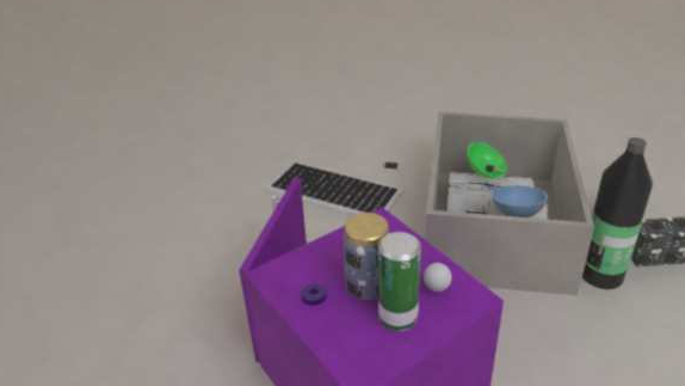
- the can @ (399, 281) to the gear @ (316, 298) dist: 15.2 centimeters
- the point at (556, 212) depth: 133.5 centimeters
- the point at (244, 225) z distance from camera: 135.2 centimeters
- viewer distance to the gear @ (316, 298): 84.7 centimeters
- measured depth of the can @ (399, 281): 74.4 centimeters
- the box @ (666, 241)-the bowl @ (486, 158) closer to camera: The box
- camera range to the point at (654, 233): 114.6 centimeters
